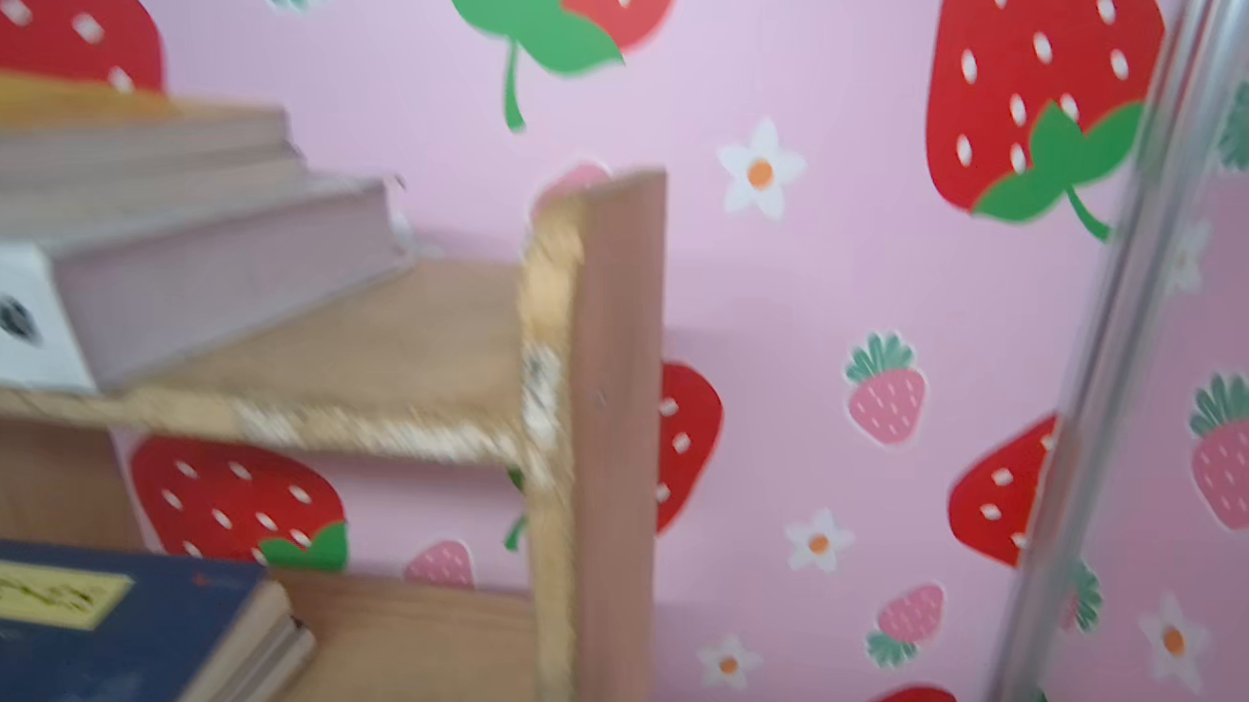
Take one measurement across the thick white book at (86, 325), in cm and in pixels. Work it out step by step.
Physical span ≈ 4.4 cm
Edges: (78, 231), (92, 391)
Span in the image = √((92 - 78)² + (391 - 231)²) = 161 px
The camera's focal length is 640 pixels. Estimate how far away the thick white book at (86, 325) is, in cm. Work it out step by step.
Distance from the camera = focal length · physical span / span in the image = 640 · 4.4 / 161 = 17.5 cm
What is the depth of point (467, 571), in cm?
58.6
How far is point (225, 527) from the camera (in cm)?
56.5
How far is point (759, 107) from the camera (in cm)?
45.0
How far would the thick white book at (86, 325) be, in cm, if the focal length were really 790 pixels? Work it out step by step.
Distance from the camera = focal length · physical span / span in the image = 790 · 4.4 / 161 = 21.6 cm
